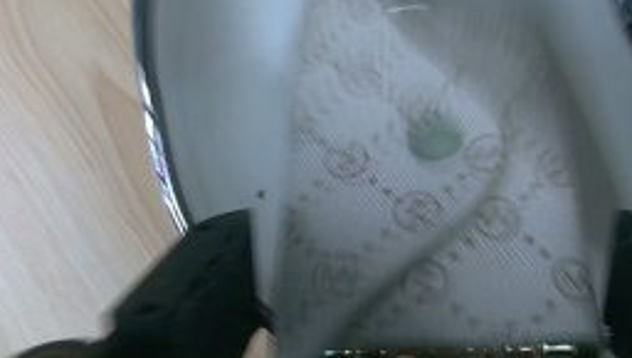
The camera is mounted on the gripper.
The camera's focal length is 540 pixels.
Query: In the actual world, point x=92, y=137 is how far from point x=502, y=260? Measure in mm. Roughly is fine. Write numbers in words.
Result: one hundred fifty-four millimetres
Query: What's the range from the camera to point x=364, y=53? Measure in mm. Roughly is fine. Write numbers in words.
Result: one hundred eight millimetres
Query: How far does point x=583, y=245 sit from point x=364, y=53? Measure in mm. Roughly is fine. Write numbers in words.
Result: fifty-five millimetres
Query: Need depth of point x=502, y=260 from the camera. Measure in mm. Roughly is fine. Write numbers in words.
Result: eighty-two millimetres
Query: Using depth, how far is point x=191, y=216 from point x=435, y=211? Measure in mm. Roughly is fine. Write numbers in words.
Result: forty-five millimetres
